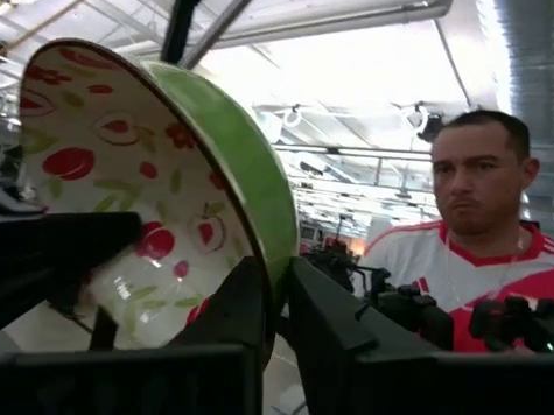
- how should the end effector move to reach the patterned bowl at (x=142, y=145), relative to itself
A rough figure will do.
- The patterned bowl is 5 centimetres left, 3 centimetres up and 6 centimetres forward.
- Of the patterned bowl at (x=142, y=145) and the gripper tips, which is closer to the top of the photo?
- The patterned bowl at (x=142, y=145) is closer to the top edge than the gripper tips.
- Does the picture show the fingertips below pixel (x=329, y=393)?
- No.
